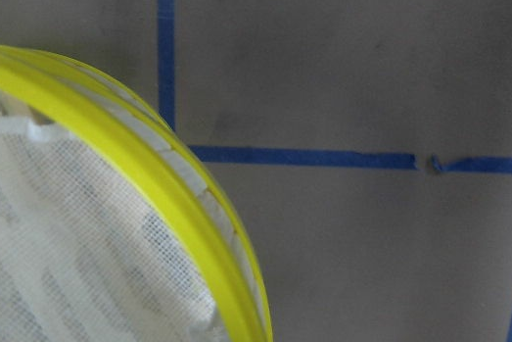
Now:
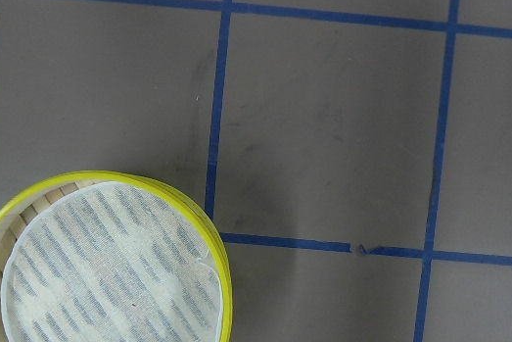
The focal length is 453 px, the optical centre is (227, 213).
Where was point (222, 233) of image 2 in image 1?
[194, 147]
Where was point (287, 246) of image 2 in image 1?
[306, 163]
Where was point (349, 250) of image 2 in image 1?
[412, 166]
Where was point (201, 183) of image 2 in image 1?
[148, 59]
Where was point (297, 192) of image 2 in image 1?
[322, 65]
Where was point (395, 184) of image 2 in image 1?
[499, 42]
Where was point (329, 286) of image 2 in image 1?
[377, 228]
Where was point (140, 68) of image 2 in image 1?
out of view
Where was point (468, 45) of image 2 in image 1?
out of view
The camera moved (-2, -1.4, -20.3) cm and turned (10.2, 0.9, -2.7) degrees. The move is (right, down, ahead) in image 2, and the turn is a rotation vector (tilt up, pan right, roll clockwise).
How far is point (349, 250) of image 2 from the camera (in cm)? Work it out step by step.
In image 1: (412, 166)
Lens distortion: small
Corrected for the turn = (412, 166) rotated by (-10.2, -0.9, 2.7) degrees = (404, 255)
Shift in x = 404 - 349 = 55 px
Pixels from centre = 404 - 227 = 177 px
Depth = (focal length * move right - pixels from centre * move ahead) / shift = (453 * (-2) - 177 * (-20.3)) / 55 = (-906 - (-3593.1)) / 55 = 2687.1 / 55 = 48.9 cm
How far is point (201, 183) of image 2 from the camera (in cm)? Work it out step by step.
In image 1: (148, 59)
Lens distortion: small
Corrected for the turn = (148, 59) rotated by (-10.2, -0.9, 2.7) degrees = (149, 141)
Shift in x = 149 - 201 = -52 px
Pixels from centre = 149 - 227 = -78 px
Depth = (focal length * move right - pixels from centre * move ahead) / shift = (453 * (-2) - (-78) * (-20.3)) / (-52) = (-906 - 1583.4) / (-52) = -2489.4 / (-52) = 47.9 cm
